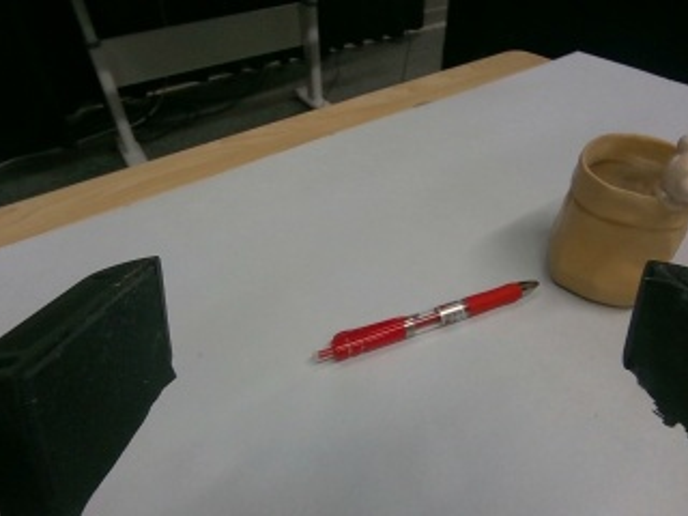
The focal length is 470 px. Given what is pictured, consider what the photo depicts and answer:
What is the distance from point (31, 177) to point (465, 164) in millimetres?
1717

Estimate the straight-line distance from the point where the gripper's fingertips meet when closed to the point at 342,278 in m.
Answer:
0.20

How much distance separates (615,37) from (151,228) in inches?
43.47

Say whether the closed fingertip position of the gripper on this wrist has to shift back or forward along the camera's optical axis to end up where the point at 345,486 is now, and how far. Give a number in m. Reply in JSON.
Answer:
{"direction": "forward", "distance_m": 0.099}

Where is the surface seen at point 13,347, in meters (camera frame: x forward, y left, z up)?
(0.061, 0.043, -0.012)

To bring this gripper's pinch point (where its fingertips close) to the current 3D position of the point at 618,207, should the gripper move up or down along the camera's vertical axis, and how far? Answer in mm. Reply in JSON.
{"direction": "up", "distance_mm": 35}

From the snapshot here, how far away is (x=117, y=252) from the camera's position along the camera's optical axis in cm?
33.9

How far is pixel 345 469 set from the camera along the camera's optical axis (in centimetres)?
21.8

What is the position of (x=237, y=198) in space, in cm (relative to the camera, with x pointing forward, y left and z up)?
(38.6, 8.7, 4.9)

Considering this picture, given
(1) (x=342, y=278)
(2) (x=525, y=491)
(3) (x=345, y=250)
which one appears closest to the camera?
(2) (x=525, y=491)

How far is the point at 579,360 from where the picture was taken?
0.851 ft

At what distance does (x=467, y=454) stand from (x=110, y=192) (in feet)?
1.24

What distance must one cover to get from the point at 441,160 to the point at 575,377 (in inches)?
9.24

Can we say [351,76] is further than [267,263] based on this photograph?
Yes

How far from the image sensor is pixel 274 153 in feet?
1.58

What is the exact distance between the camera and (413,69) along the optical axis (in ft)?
7.45

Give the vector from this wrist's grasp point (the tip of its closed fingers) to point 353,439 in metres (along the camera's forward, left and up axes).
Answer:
(0.116, 0.007, -0.082)

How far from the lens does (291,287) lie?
0.31m

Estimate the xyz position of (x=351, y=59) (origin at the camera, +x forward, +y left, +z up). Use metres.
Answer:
(2.399, -0.039, 1.025)

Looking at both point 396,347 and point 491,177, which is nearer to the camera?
point 396,347

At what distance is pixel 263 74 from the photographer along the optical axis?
2271 millimetres

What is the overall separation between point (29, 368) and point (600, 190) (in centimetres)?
27.0

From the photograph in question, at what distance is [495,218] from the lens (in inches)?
14.08

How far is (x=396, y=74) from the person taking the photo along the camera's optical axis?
2.24 m

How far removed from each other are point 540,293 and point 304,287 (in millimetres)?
153

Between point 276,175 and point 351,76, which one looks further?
point 351,76

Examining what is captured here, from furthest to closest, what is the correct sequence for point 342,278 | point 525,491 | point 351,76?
1. point 351,76
2. point 342,278
3. point 525,491
